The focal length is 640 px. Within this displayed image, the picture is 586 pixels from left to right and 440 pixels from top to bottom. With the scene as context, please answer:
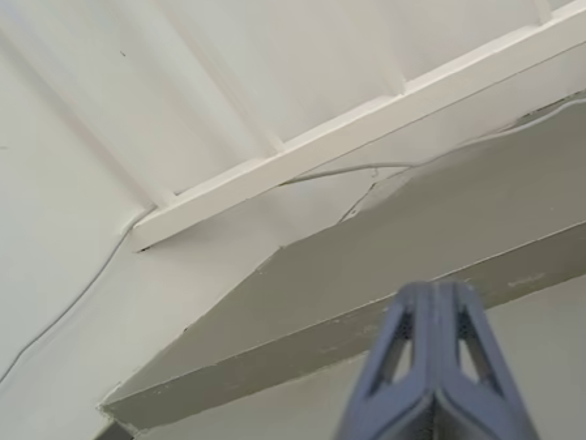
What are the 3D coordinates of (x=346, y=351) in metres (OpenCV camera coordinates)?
(0.073, 0.175, 0.835)

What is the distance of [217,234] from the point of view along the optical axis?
102.8cm

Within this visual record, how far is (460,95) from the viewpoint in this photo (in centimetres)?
75.6

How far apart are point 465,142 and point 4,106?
62.4cm

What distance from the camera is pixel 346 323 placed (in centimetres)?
81.2

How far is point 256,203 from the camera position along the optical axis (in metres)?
1.048

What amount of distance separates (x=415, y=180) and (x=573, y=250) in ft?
1.093

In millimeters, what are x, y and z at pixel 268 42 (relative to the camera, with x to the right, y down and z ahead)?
(-31, -267, 1008)

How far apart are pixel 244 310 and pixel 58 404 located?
0.941ft

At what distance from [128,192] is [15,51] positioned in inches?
8.74

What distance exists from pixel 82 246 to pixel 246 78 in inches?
13.20

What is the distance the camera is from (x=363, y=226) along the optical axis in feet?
3.166

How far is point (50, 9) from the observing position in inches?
35.02

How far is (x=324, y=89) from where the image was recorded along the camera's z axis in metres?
1.023

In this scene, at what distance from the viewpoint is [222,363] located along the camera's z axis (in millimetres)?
897

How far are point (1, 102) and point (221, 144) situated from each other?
0.937 ft

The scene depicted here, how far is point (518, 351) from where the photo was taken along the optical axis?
665 mm

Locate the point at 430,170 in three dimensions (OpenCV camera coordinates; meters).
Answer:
(0.215, -0.076, 0.978)
